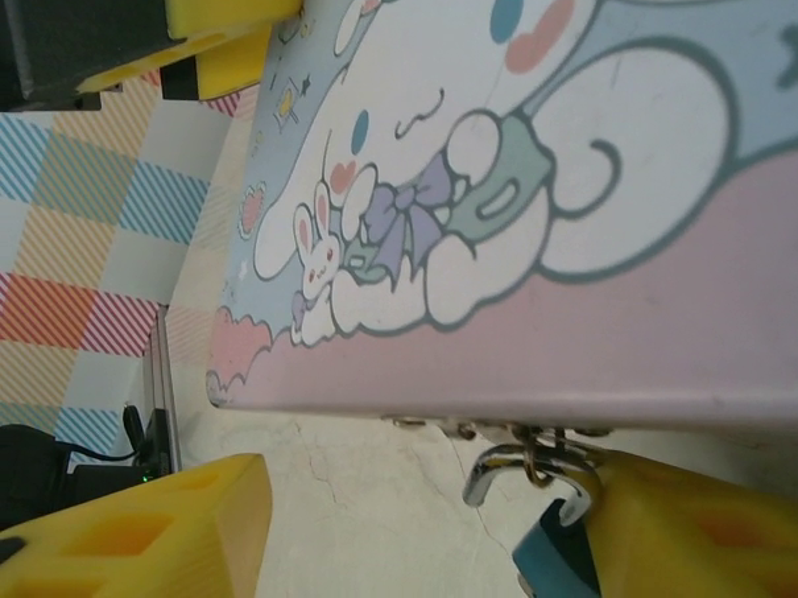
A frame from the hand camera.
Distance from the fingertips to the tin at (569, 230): 6.3 cm.
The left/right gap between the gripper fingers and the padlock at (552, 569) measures 2.2 cm right.
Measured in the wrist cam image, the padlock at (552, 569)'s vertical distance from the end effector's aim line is 1.0 cm down.
